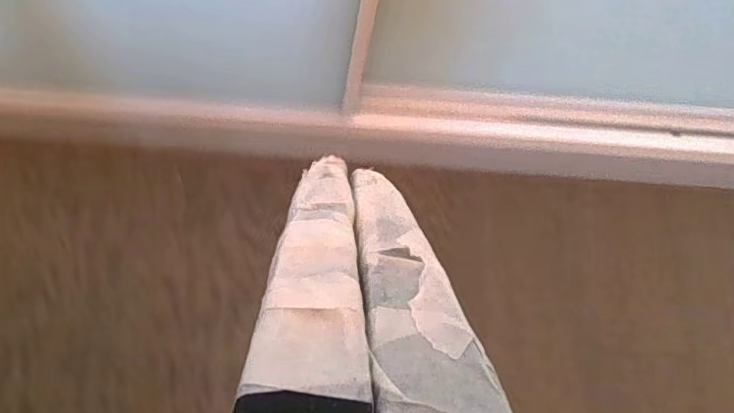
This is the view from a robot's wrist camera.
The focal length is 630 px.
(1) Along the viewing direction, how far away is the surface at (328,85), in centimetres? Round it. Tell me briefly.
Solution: Its depth is about 70 centimetres.
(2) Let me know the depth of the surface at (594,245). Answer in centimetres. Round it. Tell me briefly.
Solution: Close to 81 centimetres.
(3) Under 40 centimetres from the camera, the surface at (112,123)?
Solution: no
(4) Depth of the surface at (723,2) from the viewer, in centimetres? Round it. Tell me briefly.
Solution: Approximately 58 centimetres.
